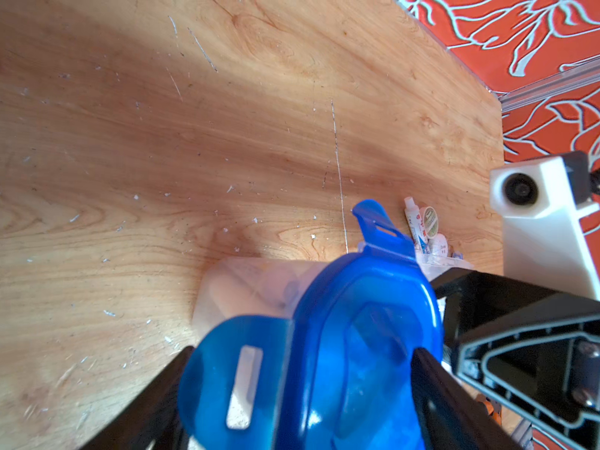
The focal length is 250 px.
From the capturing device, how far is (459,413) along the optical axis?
0.218ft

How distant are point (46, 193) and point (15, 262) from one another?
0.037 meters

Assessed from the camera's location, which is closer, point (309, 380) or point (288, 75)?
point (309, 380)

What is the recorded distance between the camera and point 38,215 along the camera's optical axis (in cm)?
14.6

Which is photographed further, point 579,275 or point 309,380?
point 579,275

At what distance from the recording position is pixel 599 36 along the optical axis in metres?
0.450

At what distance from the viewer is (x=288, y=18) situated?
0.816ft

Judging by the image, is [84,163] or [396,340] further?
[84,163]

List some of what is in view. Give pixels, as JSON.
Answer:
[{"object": "lid", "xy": [354, 330]}]

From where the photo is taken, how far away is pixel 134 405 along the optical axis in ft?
0.231

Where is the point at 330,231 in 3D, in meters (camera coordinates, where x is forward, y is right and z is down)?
(0.266, 0.033, 0.006)

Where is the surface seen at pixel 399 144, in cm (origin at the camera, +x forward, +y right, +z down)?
(34.6, 14.0, -10.6)

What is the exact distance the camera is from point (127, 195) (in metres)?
0.169

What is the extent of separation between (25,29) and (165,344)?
194 mm

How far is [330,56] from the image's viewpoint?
0.917ft

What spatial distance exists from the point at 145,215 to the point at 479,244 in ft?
1.792

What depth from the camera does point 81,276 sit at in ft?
0.510

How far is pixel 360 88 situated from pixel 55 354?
0.348 m
